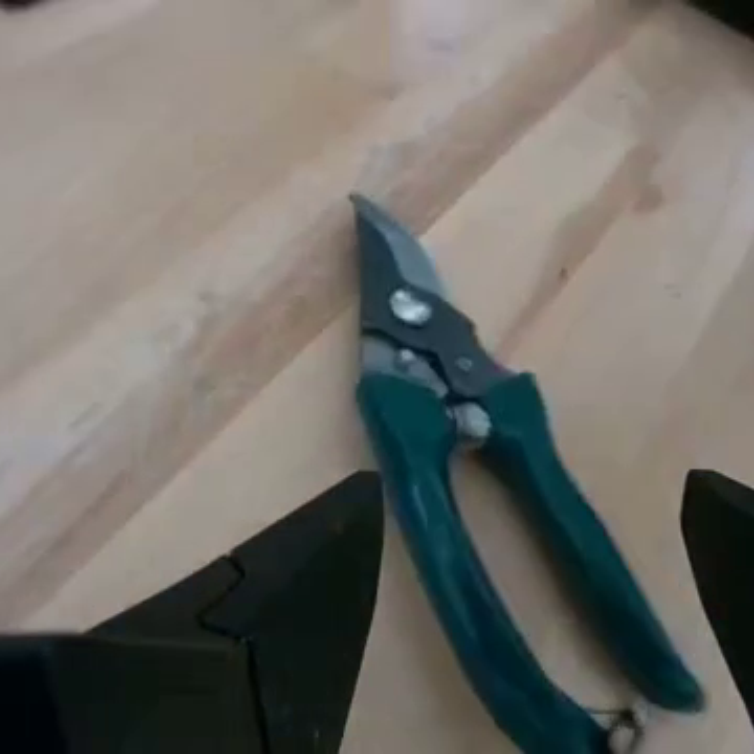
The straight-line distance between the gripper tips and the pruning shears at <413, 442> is 5 centimetres.
